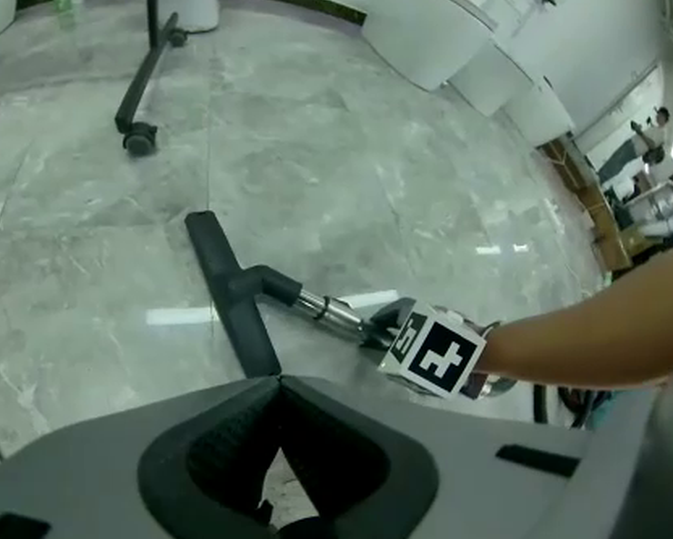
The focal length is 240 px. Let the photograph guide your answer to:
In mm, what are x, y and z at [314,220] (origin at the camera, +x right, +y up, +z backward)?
(-39, 91, -454)

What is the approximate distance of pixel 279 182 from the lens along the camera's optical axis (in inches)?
17.68

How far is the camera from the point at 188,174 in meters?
0.367

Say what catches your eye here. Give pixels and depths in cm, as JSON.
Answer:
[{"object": "dark bar", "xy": [233, 308], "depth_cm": 29.8}]

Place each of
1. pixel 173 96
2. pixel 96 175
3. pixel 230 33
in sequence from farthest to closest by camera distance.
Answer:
pixel 230 33 > pixel 173 96 > pixel 96 175

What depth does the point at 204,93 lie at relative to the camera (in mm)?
453

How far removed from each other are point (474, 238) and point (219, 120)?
0.749m

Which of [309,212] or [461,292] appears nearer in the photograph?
[309,212]

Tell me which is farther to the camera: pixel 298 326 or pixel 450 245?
pixel 450 245

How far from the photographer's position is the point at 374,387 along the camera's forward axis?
1.313 feet

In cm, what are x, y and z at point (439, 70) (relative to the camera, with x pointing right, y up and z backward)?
(54.4, 94.1, -98.3)

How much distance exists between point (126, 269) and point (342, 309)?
32.8 cm

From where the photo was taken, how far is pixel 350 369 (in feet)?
1.278

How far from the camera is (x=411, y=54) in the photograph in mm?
953

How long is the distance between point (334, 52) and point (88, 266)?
1.161m

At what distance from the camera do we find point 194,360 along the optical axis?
0.286m

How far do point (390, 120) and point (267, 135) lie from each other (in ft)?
1.551

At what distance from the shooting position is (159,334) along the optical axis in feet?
0.894
